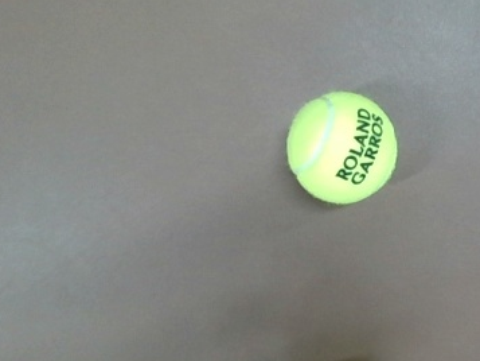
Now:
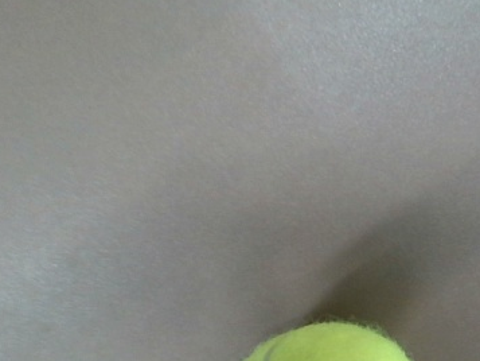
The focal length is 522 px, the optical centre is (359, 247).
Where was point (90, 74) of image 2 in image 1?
[232, 236]
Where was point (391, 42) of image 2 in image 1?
[373, 250]
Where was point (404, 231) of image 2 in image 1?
[363, 333]
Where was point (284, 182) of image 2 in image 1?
[311, 300]
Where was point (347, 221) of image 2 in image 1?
[337, 323]
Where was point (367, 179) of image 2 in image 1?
[350, 307]
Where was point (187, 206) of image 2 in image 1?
[263, 302]
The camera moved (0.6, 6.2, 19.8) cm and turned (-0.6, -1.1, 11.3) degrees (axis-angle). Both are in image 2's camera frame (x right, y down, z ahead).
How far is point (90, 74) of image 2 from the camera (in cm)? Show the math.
In image 1: (232, 236)
Lens distortion: small
Corrected for the turn = (232, 236) rotated by (0.6, 1.1, -11.3) degrees = (242, 255)
Parallax in y = 255 - 74 = 181 px
Pixels from centre = 255 - 247 = 8 px
Depth = (focal length * move down - pixels from centre * move ahead) / parallax = (522 * 6.2 - 8 * 19.8) / 181 = (3236.4 - 158.4) / 181 = 3078 / 181 = 17.0 cm
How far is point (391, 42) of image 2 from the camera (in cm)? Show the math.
In image 1: (373, 250)
Lens distortion: small
Corrected for the turn = (373, 250) rotated by (0.6, 1.1, -11.3) degrees = (383, 241)
Parallax in y = 241 - 42 = 199 px
Pixels from centre = 241 - 247 = -6 px
Depth = (focal length * move down - pixels from centre * move ahead) / parallax = (522 * 6.2 - (-6) * 19.8) / 199 = (3236.4 - (-118.8)) / 199 = 3355.2 / 199 = 16.9 cm
